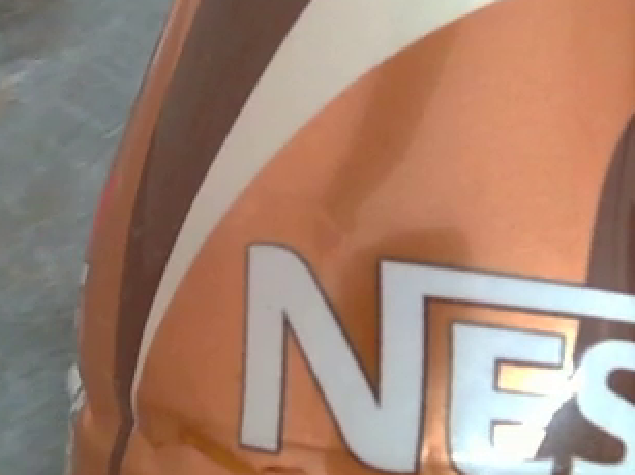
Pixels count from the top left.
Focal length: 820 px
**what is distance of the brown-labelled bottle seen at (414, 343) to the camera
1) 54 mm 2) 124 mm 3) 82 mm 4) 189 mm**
1)

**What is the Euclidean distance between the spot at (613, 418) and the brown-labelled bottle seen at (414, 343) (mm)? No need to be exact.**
15 mm.

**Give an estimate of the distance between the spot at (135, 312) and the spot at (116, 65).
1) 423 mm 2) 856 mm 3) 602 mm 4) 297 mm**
4)

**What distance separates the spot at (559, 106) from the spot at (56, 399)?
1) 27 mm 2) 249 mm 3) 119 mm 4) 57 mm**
2)

